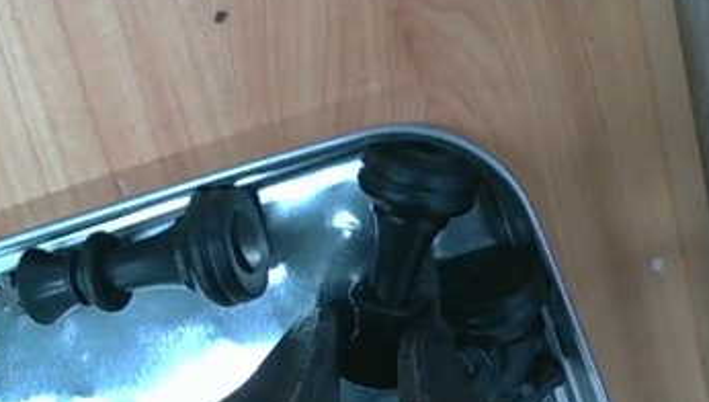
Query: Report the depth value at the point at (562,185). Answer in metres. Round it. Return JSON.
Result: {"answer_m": 0.15}
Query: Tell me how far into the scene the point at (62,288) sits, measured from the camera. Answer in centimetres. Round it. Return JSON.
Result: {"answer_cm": 15}
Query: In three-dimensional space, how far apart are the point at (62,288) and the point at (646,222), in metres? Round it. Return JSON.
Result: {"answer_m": 0.10}
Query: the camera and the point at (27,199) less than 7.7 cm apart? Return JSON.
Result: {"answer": false}
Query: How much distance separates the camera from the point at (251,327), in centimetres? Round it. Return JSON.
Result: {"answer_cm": 15}
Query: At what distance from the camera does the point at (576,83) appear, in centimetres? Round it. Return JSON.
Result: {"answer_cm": 14}
